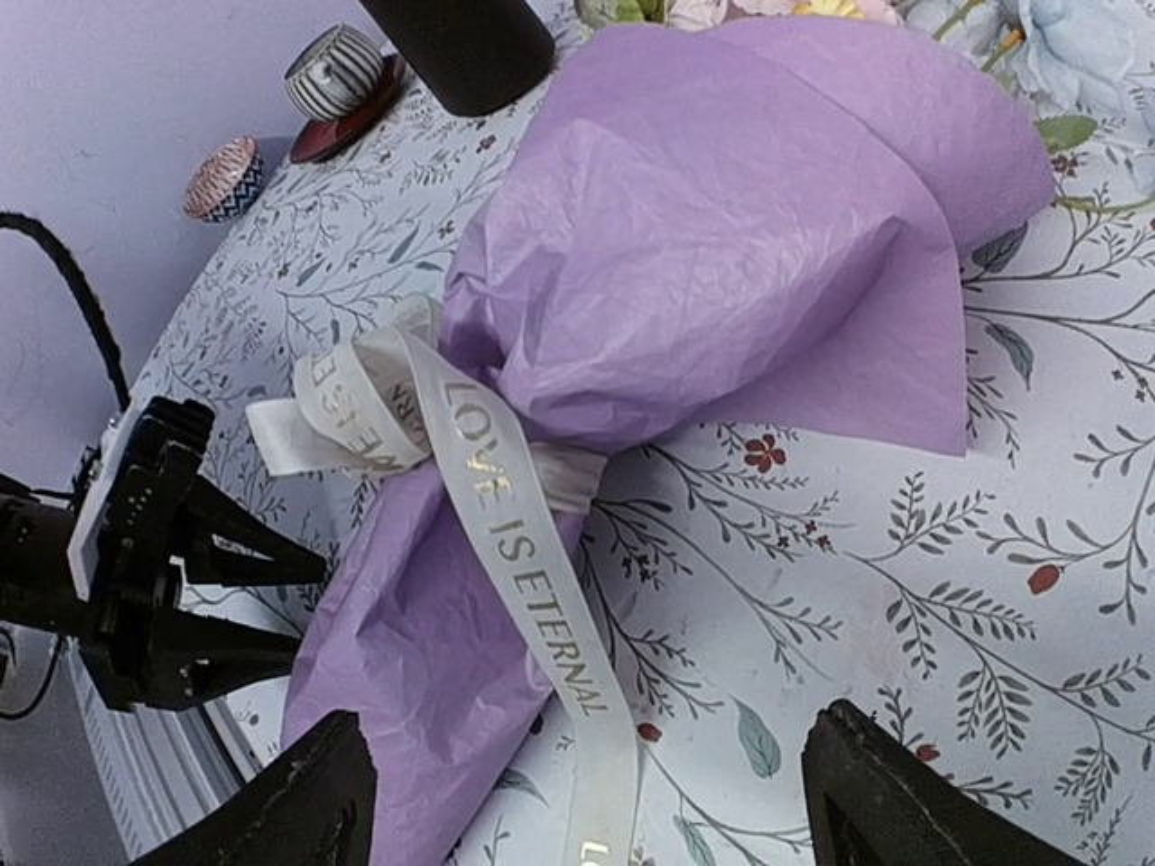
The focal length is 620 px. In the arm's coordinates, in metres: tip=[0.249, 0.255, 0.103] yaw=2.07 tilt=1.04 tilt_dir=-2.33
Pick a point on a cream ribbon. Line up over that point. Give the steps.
Cream ribbon: at (379, 405)
Going straight down, the gripper lands at: (734, 737)
Gap right in the image ≈ -0.068 m
Gap up in the image ≈ 0.090 m
Image right, in the arm's axes = (cos(yaw), sin(yaw)) = (cos(2.07), sin(2.07)) = (-0.479, 0.878)
Image up, in the arm's axes = (-sin(yaw), cos(yaw)) = (-0.878, -0.479)
Move = gap right · image right + gap up · image up = -0.068 · (-0.479, 0.878) + 0.090 · (-0.878, -0.479) = (-0.046, -0.103) m
Goal = tip + move = (0.249, 0.255) + (-0.046, -0.103) = (0.203, 0.152) m
Distance to move = √((-0.046)² + (-0.103)²) = 0.113 m
Lined up already (within 0.02 m)? 0.113 ≥ 0.02, so no
